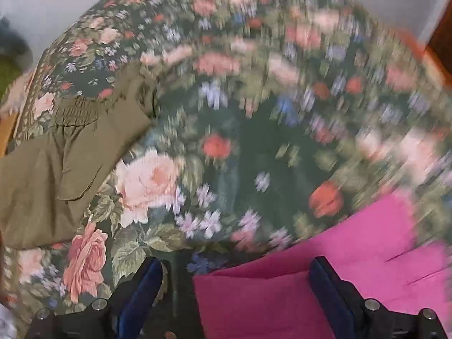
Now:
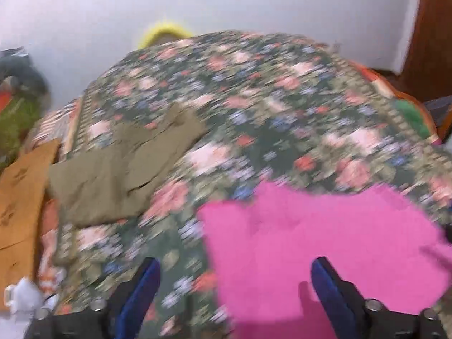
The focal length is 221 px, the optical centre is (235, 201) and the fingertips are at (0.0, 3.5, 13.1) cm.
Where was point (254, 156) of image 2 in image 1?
[229, 186]
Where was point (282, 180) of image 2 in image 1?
[282, 238]
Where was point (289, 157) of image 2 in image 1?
[299, 186]
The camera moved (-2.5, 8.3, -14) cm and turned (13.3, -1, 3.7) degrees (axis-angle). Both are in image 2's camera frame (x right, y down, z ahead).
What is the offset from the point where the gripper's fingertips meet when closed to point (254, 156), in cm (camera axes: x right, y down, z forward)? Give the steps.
In image 1: (229, 186)
Lens distortion: small
With the camera's turn undone = (229, 186) rotated by (-13.3, 1, -3.7) degrees = (234, 238)
Disparity in y = 238 − 156 = 82 px
Pixels from centre = 238 − 201 = 37 px
Depth = (focal length × move down − pixels from centre × move ahead) ÷ disparity = (221 × 8.3 − 37 × (-14)) ÷ 82 = (1834.3 − (-518)) ÷ 82 = 2352.3 ÷ 82 = 28.7 cm
Right of the camera ≈ 2.5 cm
Down from the camera ≈ -6.0 cm
Offset = (right, down, depth) − fingertips = (2.5, -6.0, 28.7) − (0.0, 3.5, 13.1) = (2.5, -9.5, 15.6) cm
If I closed now, would that point be between the fingertips? no
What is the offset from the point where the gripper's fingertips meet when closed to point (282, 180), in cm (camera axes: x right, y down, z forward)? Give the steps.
In image 1: (282, 238)
Lens distortion: small
With the camera's turn undone = (282, 238) rotated by (-13.3, 1, -3.7) degrees = (294, 291)
Disparity in y = 291 − 180 = 111 px
Pixels from centre = 291 − 201 = 90 px
Depth = (focal length × move down − pixels from centre × move ahead) ÷ disparity = (221 × 8.3 − 90 × (-14)) ÷ 111 = (1834.3 − (-1260)) ÷ 111 = 3094.3 ÷ 111 = 27.9 cm
Right of the camera = (x − centre x) × depth ÷ focal length = (282 − 235) × 27.9 ÷ 221 = 5.9 cm
Down from the camera = (y − centre y) × depth ÷ focal length = (180 − 201) × 27.9 ÷ 221 = -2.7 cm
Offset = (right, down, depth) − fingertips = (5.9, -2.7, 27.9) − (0.0, 3.5, 13.1) = (5.9, -6.2, 14.8) cm
If I closed now, would that point be between the fingertips? no
